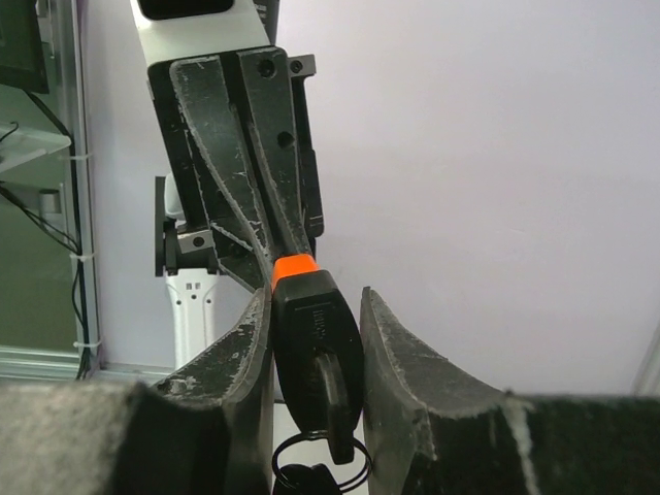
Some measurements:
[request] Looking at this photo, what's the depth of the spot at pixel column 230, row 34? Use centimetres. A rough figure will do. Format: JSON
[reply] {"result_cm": 19}
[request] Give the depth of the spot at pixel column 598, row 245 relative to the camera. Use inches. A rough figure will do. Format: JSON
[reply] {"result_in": 29}
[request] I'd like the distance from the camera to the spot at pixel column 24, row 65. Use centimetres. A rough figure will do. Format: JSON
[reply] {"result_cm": 49}
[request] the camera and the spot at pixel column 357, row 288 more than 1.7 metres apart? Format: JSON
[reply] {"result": false}
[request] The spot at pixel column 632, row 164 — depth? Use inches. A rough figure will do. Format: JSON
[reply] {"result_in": 27}
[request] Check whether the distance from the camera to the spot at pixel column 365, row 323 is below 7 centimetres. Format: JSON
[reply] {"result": false}
